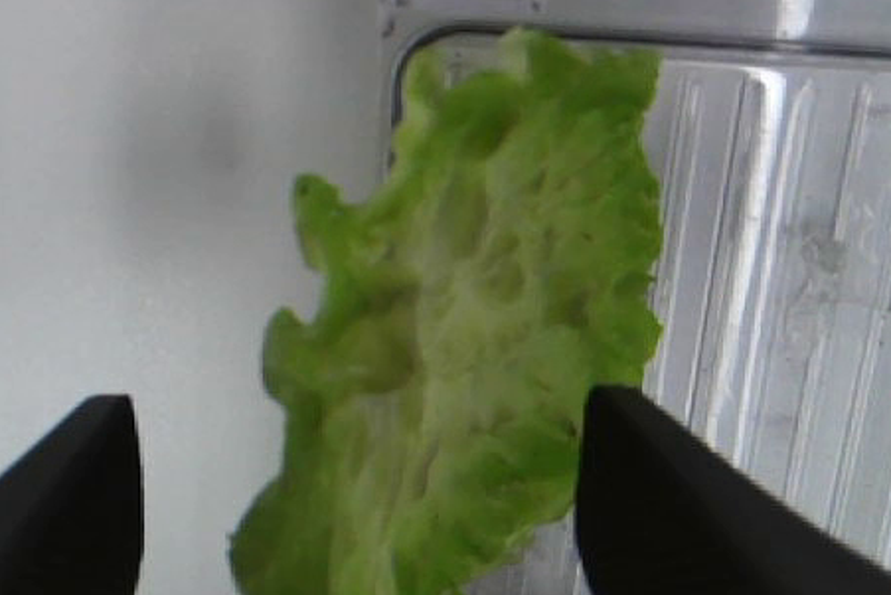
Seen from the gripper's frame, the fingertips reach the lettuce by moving 2.2 centimetres right, 0.7 centimetres up and 3.9 centimetres forward.
